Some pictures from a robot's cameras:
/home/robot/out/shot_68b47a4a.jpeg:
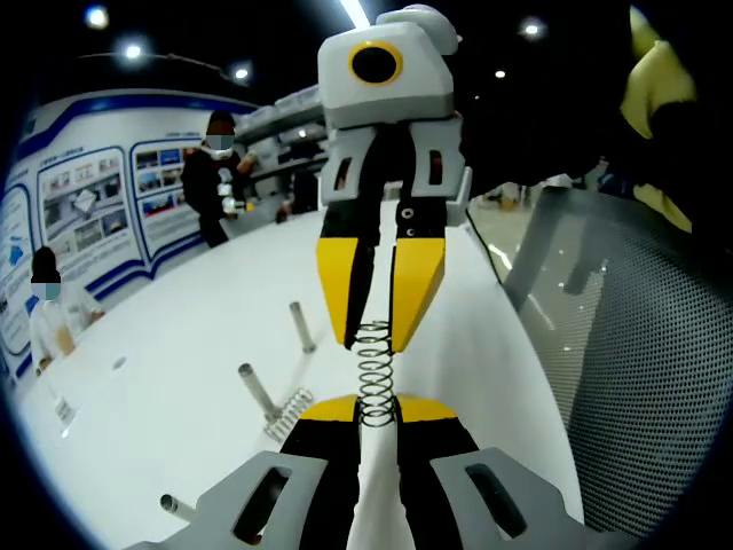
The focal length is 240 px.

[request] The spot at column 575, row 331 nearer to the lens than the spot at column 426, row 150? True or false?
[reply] false
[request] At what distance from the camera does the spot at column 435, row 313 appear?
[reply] Depth: 11 in.
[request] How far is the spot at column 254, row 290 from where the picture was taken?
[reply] Estimated at 17 in.
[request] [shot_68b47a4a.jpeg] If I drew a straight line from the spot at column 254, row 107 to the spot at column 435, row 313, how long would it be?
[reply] roughly 152 in
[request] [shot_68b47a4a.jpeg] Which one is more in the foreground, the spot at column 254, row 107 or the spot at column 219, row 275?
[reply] Pretty sure it's the spot at column 219, row 275.
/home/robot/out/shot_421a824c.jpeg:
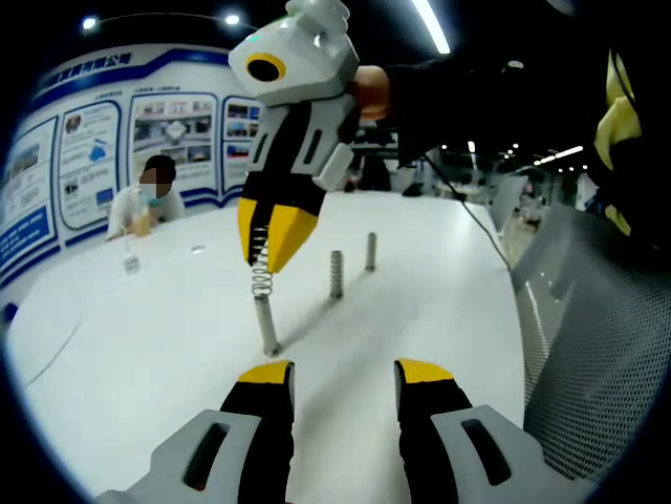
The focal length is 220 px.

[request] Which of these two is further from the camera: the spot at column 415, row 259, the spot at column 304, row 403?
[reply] The spot at column 415, row 259 is farther.
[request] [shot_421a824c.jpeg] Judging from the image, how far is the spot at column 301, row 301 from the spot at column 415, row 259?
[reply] About 9 in.
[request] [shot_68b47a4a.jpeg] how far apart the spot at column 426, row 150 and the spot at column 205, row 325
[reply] Around 16 in, point to point.
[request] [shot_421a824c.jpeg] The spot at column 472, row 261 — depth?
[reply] Roughly 15 in from the viewpoint.
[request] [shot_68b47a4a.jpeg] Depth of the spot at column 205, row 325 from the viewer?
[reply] I'd say 13 in.
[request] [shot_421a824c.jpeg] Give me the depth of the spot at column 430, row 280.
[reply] Somewhere near 12 in.
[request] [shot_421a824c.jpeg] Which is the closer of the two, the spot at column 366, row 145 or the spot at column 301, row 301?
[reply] The spot at column 301, row 301 is closer.
